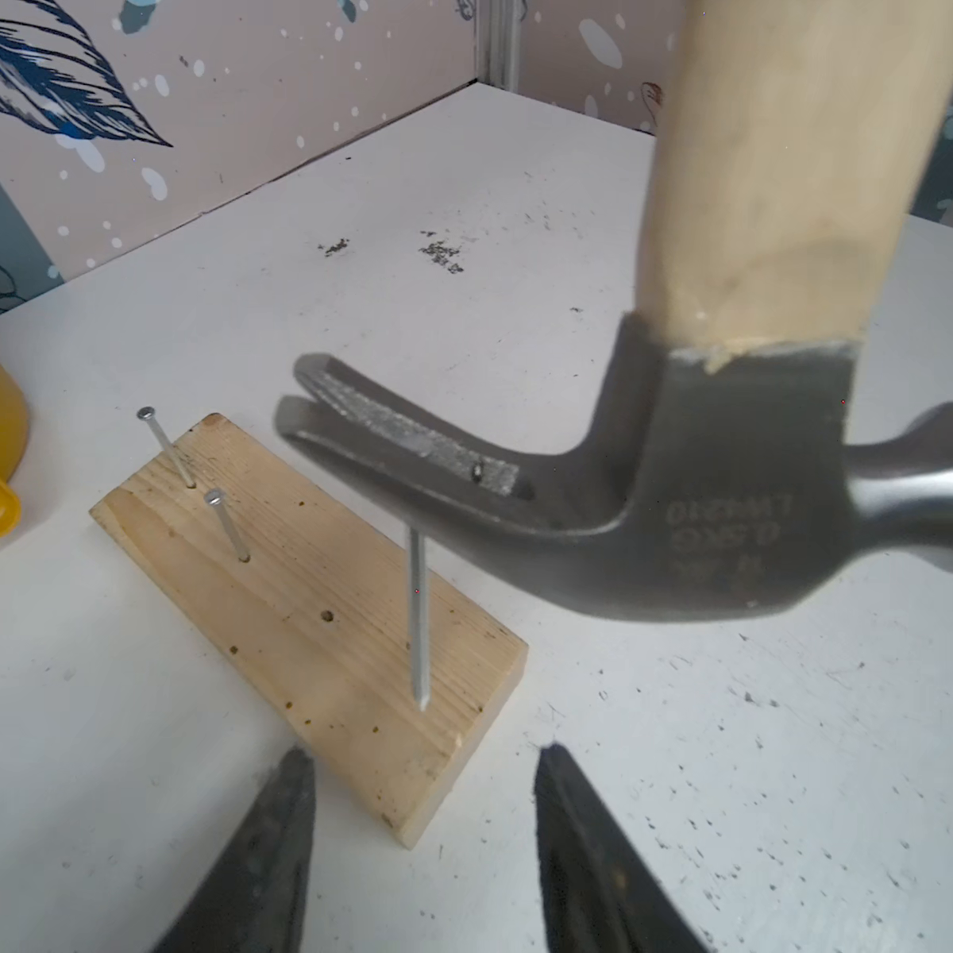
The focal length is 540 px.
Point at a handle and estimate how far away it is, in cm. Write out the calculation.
Pixel: (809, 87)
Edges: (660, 118), (910, 201)
Span in the image = √((910 - 660)² + (201 - 118)²) = 263 px
Actual span ≈ 3.1 cm
Distance = focal length × actual span / span in the image = 540 × 3.1 / 263 = 6.4 cm
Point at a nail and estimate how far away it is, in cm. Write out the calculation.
Pixel: (221, 511)
Edges: (211, 489), (242, 561)
Span in the image = √((242 - 211)² + (561 - 489)²) = 78 px
Actual span ≈ 3.3 cm
Distance = focal length × actual span / span in the image = 540 × 3.3 / 78 = 22.8 cm
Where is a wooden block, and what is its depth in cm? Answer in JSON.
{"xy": [301, 613], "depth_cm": 22.2}
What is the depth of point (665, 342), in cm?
7.3
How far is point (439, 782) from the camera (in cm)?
18.3
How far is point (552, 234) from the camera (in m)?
0.45
